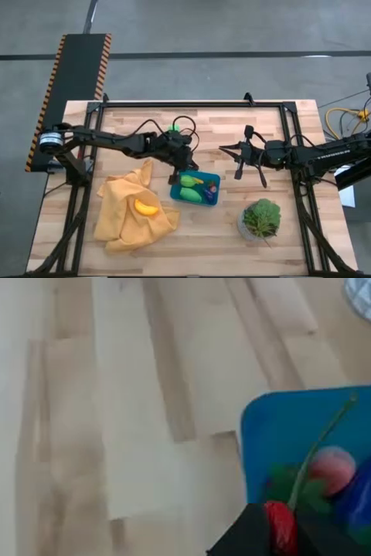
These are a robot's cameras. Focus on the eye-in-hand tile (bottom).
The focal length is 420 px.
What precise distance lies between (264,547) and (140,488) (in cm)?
19.5

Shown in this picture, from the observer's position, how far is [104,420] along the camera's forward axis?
0.997ft

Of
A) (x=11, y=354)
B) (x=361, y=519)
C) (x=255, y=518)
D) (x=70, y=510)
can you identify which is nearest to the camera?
(x=255, y=518)

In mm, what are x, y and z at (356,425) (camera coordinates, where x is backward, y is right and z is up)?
(-224, 95, -4)

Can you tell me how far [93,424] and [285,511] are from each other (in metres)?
0.225

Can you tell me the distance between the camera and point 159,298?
14.88 inches

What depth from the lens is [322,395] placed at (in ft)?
0.687

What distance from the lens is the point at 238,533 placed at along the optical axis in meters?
0.084

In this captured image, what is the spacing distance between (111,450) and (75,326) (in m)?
0.136

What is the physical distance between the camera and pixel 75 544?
9.83 inches

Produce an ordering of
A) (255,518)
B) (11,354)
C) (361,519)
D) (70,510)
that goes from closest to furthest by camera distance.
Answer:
(255,518) → (361,519) → (70,510) → (11,354)

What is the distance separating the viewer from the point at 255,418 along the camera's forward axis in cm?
20.9

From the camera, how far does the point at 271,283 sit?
36.6 centimetres

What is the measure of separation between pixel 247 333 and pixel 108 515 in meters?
0.175

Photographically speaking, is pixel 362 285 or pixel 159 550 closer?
pixel 159 550

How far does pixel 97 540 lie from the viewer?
0.249m

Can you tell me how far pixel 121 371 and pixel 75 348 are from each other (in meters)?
0.051

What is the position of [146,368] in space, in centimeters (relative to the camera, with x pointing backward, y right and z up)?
(-32.8, -2.9, 3.6)

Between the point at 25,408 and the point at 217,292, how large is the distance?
0.183 meters

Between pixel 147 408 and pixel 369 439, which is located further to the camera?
pixel 147 408

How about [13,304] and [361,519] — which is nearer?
[361,519]

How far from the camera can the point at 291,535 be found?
0.086 metres

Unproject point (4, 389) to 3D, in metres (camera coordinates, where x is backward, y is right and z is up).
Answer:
(-0.339, -0.136, 0.020)
